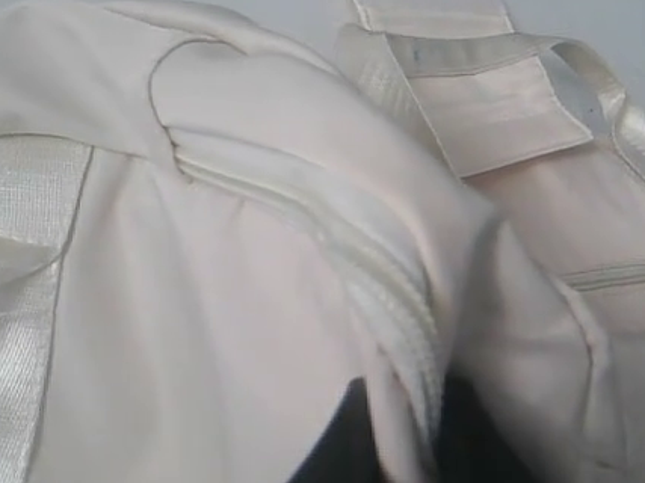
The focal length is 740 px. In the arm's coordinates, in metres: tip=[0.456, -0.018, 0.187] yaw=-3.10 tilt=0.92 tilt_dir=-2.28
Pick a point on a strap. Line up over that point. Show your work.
Strap: pixel (2, 196)
Where the gripper would land: (126, 430)
Error right in the image: about -0.033 m
Error up in the image: about 0.061 m
Image right, in the arm's axes = (cos(yaw), sin(yaw)) = (cos(-3.10), sin(-3.10)) = (-0.999, -0.042)
Image up, in the arm's axes = (-sin(yaw), cos(yaw)) = (0.042, -0.999)
Move = error right * image right + error up * image up = -0.033 * (-0.999, -0.042) + 0.061 * (0.042, -0.999) = (0.036, -0.060) m
Target = tip + move = (0.456, -0.018) + (0.036, -0.060) = (0.492, -0.078) m
Distance to move = sqrt(0.036^2 + (-0.060)^2) = 0.070 m
Lined up before the move (within 0.02 m)? 0.070 >= 0.02, so no
